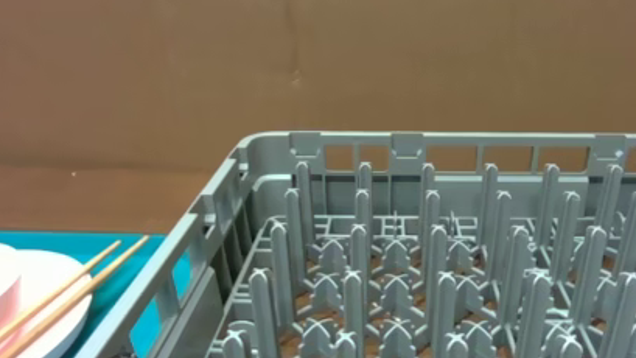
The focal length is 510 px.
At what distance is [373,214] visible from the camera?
49.2 centimetres

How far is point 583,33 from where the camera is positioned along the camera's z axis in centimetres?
52.1

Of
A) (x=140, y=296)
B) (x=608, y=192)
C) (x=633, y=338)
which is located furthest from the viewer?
(x=608, y=192)

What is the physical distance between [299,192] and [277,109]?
0.656ft

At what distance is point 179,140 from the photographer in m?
0.661

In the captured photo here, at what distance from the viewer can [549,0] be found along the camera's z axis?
515 millimetres

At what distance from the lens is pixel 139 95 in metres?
0.646

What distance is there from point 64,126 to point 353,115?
369 mm

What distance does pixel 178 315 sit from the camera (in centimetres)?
30.3

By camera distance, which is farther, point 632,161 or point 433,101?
point 433,101

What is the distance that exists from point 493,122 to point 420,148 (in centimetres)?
16.7

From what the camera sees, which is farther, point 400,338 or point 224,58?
point 224,58

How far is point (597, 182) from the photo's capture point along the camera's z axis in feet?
1.457

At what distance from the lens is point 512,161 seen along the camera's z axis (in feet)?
1.608

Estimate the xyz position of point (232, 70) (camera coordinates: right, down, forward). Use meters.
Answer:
(-0.097, -0.126, 0.612)

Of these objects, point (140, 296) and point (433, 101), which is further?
point (433, 101)

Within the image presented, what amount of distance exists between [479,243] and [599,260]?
12.9cm

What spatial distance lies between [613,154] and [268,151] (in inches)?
12.62

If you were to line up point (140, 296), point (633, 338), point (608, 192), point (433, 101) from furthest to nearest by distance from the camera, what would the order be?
point (433, 101), point (608, 192), point (633, 338), point (140, 296)

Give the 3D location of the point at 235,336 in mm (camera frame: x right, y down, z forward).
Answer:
(-37, 72, 234)

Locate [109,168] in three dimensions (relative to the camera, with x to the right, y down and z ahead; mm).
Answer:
(-265, -12, 692)

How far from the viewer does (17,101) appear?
682 mm
